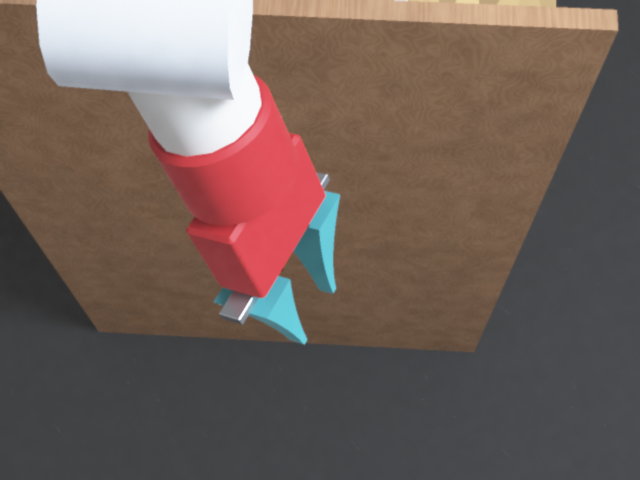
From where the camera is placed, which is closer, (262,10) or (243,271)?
(243,271)

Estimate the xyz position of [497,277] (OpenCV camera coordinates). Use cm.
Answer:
(23.4, 5.0, 133.7)

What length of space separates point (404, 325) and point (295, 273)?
0.835 feet

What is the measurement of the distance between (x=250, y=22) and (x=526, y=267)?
4.165 feet

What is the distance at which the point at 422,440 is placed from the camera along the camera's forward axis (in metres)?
1.596

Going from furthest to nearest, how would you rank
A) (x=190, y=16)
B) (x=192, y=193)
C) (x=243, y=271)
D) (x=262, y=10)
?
(x=262, y=10) → (x=243, y=271) → (x=192, y=193) → (x=190, y=16)

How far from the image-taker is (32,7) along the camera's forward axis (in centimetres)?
83.7

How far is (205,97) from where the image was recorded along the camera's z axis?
1.561 feet

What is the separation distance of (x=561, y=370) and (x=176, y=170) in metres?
1.236

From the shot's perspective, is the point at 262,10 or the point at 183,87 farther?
the point at 262,10

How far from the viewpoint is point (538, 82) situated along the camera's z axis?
0.896m

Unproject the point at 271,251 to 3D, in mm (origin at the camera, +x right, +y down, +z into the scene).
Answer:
(-28, 7, 579)

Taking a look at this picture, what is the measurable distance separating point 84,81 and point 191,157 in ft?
0.225

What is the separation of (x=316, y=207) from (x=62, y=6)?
0.722 feet

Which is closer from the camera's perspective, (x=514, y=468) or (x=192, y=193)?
(x=192, y=193)

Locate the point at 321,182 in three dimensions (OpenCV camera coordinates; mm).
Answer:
(1, -36, 630)

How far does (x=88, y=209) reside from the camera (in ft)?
3.979

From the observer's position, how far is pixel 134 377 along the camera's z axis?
1641 millimetres

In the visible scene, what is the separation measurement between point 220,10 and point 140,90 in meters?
0.063

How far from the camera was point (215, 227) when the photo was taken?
1.812 feet

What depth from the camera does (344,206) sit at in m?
1.161

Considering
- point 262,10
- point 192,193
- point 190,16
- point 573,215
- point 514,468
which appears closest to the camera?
point 190,16

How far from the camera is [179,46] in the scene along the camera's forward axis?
1.455ft
